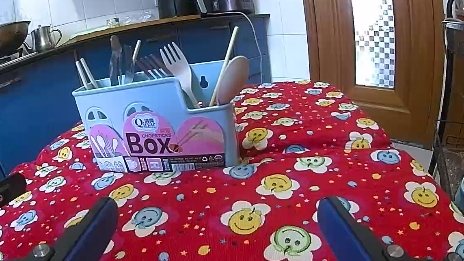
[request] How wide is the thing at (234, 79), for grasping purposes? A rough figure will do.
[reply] Somewhere near 1 inch.
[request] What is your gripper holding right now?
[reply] My gripper isn't holding anything.
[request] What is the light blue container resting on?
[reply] A red flowery tablecloth.
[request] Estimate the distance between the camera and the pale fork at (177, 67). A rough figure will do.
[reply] Its depth is about 12 inches.
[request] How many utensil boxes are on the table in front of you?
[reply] There is one utensil box on the table.
